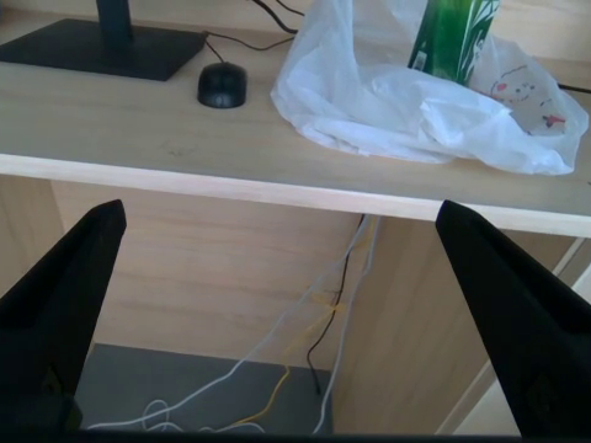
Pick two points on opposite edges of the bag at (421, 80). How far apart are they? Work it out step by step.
Actual size ≈ 27.1 cm
Edges: (283, 64), (574, 99)
Apparent size = √((574 - 283)² + (99 - 64)²) = 293 px
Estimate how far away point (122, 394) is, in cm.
109.8
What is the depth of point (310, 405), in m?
1.083
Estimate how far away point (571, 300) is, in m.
0.085
